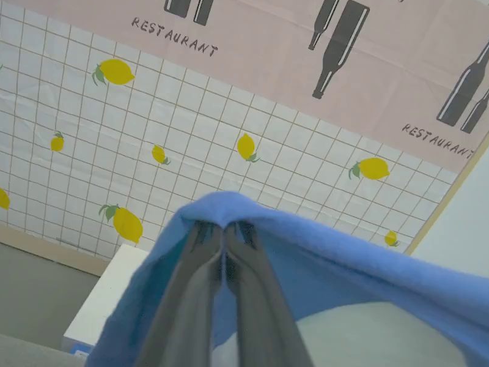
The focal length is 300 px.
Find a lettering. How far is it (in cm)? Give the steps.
Pixel: (153, 28)
Edges: (132, 20), (215, 52)
Apparent size = √((215 - 132)² + (52 - 20)²) = 89 px
Actual size ≈ 17.5 cm
Depth = focal length × actual size / apparent size = 300 × 17.5 / 89 = 59.0 cm
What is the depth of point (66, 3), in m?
0.59
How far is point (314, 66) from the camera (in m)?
0.60
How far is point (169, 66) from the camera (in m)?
0.62
